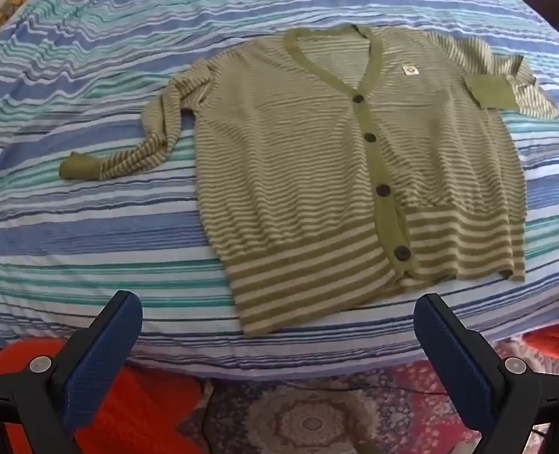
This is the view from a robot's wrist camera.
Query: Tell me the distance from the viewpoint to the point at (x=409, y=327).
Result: 28.3 cm.
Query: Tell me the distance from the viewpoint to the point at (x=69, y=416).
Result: 5.8 cm.
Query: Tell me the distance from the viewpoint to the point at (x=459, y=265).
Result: 29.5 cm.
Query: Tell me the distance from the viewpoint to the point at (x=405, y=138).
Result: 39.2 cm.
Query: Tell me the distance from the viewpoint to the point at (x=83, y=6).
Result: 69.5 cm.
